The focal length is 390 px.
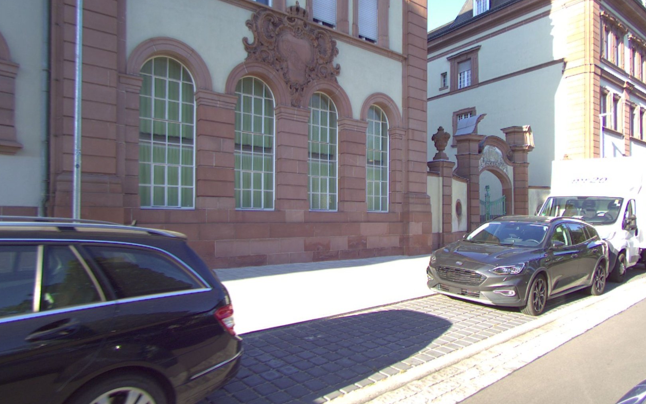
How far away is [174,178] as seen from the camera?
986cm

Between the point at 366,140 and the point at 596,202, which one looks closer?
the point at 596,202

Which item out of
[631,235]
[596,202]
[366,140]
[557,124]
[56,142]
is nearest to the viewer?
[56,142]

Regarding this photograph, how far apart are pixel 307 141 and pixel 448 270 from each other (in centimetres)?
608

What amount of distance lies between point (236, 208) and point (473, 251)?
6.13 meters

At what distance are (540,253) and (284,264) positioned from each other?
5.98m

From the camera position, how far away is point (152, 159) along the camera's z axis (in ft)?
30.7

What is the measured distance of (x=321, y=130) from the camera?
1268cm

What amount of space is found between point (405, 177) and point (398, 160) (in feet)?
2.14

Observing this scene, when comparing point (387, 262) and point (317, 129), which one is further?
point (317, 129)

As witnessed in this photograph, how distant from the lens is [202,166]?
9542 millimetres

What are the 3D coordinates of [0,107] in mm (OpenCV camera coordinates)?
(-6100, -1722, 7279)

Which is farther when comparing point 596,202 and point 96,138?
point 596,202

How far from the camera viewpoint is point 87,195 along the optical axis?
777 cm

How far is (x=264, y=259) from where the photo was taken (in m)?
10.4

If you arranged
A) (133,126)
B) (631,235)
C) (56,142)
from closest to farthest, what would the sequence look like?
(56,142), (133,126), (631,235)

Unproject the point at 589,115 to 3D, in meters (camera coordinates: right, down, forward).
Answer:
(15.52, -4.85, 23.81)

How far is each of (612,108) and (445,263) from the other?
25732mm

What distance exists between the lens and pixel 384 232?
43.1ft

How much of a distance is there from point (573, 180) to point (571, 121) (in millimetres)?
16111

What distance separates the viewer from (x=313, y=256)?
1138cm

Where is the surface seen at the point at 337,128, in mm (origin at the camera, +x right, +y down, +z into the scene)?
(459, -2244, 12572)

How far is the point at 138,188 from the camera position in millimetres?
9067
